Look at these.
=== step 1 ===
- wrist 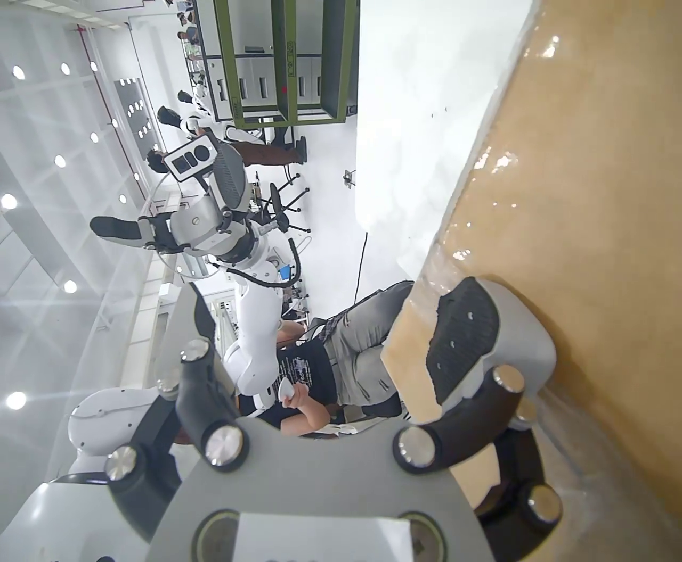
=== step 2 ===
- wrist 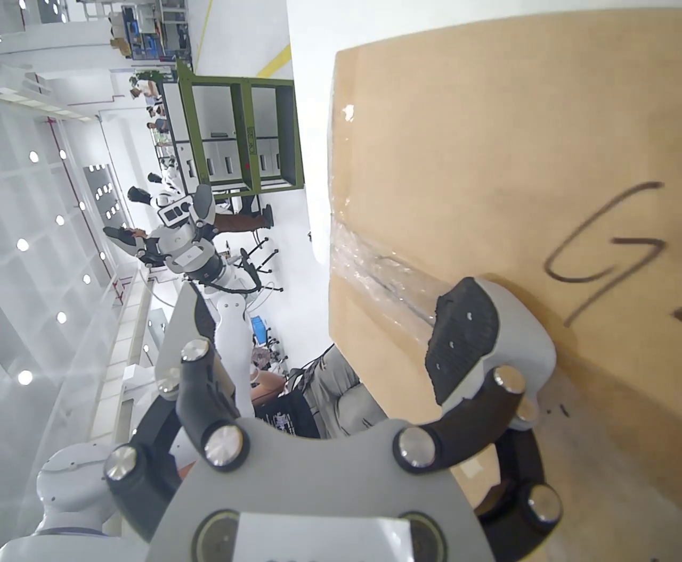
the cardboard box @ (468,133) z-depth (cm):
8.4
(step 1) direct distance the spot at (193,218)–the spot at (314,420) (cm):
90.8
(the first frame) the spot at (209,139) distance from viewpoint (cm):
29.8
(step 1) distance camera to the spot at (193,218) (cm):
26.8
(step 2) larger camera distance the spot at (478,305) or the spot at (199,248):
spot at (199,248)
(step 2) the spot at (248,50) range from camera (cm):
223.2
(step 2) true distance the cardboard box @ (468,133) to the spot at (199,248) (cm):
38.4
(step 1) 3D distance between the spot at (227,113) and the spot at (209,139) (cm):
163.2
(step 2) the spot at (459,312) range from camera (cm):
8.1
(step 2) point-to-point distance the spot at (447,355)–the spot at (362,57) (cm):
13.5
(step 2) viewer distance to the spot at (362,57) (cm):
11.4
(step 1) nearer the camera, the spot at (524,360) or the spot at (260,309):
spot at (524,360)
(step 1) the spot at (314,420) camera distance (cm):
93.9
